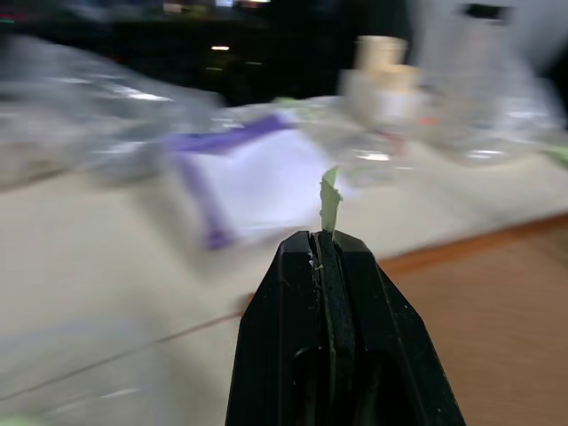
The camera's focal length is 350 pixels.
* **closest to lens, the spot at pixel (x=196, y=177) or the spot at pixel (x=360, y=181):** The spot at pixel (x=196, y=177)
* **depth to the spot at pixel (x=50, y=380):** 0.199 metres
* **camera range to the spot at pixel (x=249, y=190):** 0.289 metres
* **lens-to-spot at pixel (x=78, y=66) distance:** 0.353 metres
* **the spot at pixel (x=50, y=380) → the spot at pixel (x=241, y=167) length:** 0.195 metres
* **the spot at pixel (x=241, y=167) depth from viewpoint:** 0.298 metres
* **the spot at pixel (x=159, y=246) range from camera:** 0.295 metres
